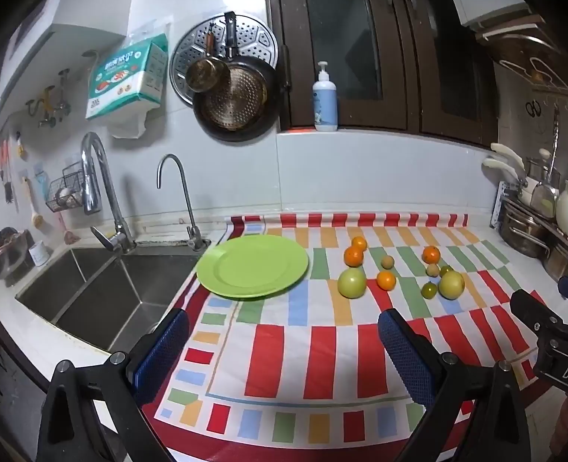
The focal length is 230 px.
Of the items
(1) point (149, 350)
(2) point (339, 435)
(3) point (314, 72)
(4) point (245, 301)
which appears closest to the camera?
(1) point (149, 350)

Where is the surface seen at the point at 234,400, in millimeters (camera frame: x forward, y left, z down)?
(205, 58, 192)

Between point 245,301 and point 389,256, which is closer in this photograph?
point 245,301

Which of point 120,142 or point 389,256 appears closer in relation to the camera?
point 389,256

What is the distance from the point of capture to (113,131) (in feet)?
1.59

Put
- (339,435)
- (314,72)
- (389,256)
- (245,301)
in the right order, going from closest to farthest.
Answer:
(339,435) < (245,301) < (389,256) < (314,72)

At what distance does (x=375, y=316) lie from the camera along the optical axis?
30.6cm

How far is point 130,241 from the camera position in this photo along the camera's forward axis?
596 millimetres

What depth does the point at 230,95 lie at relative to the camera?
1.468 ft

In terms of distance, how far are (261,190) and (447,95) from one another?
64.1 centimetres

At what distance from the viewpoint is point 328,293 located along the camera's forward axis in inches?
14.37

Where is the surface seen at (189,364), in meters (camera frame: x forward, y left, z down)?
(0.248, 0.127, 0.176)

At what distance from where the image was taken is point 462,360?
20.0 cm

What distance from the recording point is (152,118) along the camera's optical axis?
51.5cm

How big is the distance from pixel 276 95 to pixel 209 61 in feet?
0.57

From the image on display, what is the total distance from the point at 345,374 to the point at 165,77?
0.75 meters

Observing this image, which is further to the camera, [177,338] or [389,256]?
[389,256]

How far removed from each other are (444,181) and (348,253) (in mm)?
399

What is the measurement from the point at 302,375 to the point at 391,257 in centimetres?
28.7

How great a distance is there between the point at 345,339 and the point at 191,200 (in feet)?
1.79

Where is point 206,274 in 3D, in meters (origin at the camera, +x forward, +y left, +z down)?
(0.406, 0.146, 0.081)

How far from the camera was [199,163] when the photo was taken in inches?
22.49

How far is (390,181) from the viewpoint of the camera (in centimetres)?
55.0
